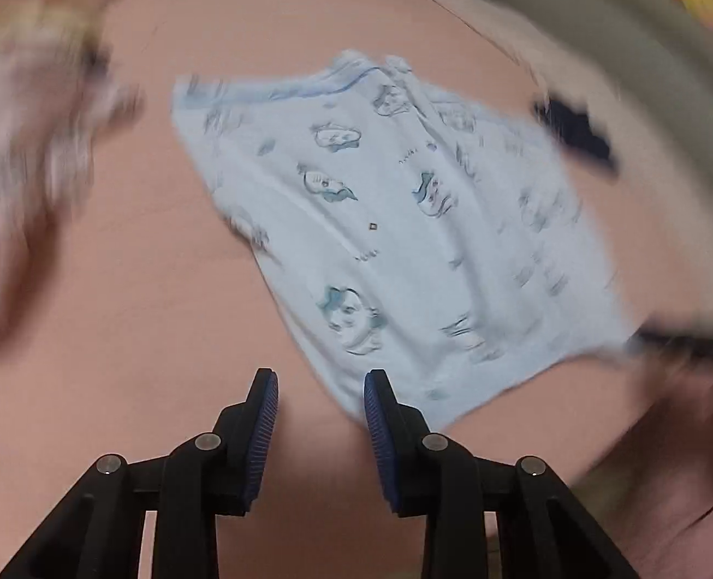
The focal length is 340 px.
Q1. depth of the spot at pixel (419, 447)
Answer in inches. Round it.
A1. Depth: 3 inches.

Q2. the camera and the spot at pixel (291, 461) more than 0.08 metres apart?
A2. yes

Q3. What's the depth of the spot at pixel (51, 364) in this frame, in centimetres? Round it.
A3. Maybe 14 centimetres.

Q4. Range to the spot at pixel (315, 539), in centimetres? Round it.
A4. Somewhere near 14 centimetres.

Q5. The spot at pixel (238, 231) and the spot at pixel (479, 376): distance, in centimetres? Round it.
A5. Estimated: 18 centimetres.

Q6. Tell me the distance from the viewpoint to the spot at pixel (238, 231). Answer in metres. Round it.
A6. The camera is 0.21 metres from the spot at pixel (238, 231).

